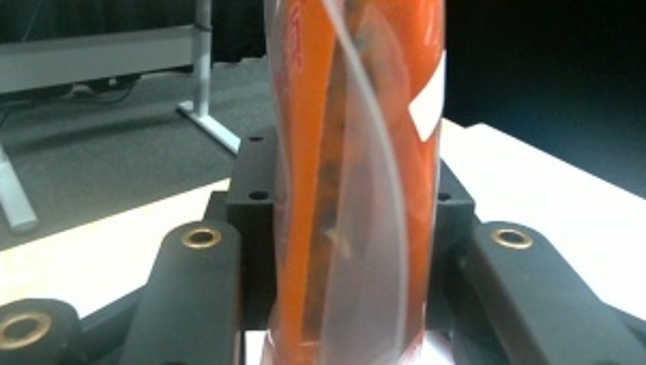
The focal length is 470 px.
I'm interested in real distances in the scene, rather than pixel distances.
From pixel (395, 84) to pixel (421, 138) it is 0.9 cm.
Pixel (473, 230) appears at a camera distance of 8.4 cm.
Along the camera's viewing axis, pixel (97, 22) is 169.8 cm out.
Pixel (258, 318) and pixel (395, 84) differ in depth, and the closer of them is pixel (395, 84).
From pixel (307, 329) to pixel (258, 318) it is 1.5 cm.
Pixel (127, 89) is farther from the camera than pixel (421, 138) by 202.2 cm.
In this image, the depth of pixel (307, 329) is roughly 7.5 cm.
